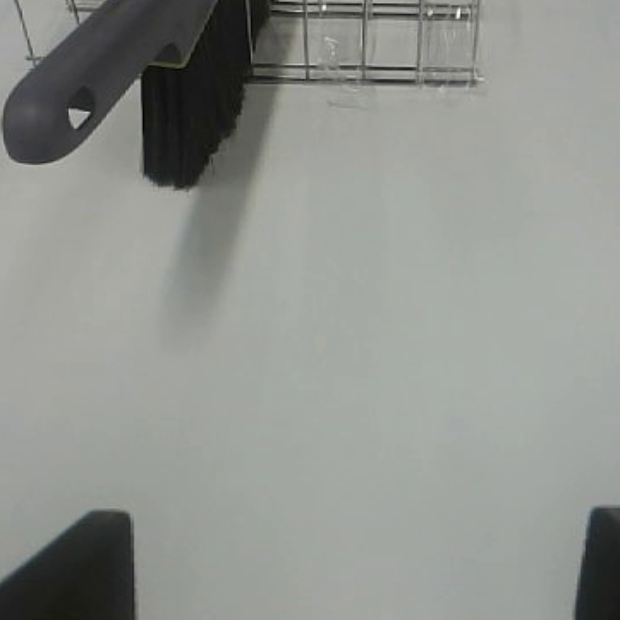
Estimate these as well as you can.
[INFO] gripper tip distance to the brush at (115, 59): 29.8cm
